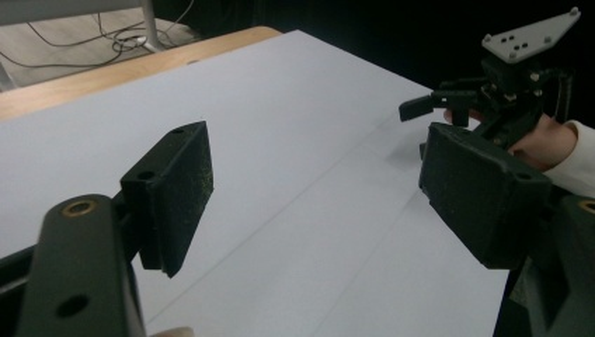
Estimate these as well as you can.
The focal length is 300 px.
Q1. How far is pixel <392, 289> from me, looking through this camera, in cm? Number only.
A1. 25.3

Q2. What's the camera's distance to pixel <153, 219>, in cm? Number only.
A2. 7.5

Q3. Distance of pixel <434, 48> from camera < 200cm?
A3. yep

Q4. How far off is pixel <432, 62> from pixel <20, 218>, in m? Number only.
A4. 1.236

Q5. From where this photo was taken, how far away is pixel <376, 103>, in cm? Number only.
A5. 48.6

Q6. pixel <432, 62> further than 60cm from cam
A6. yep

